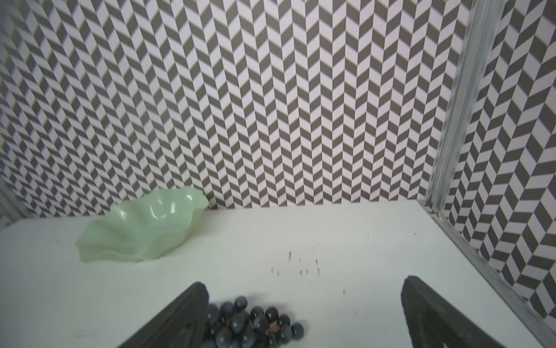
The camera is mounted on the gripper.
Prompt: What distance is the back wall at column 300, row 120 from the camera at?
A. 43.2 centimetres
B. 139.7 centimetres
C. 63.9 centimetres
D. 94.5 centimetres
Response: A

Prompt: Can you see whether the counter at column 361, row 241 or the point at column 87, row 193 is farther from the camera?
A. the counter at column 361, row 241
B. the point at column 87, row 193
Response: B

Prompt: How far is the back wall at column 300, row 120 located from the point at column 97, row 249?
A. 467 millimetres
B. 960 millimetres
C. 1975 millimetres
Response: A

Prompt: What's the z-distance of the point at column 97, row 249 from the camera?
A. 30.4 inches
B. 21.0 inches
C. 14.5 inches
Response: C

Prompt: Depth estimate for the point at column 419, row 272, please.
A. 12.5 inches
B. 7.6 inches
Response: A

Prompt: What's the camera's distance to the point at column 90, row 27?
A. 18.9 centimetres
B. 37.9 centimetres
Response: B

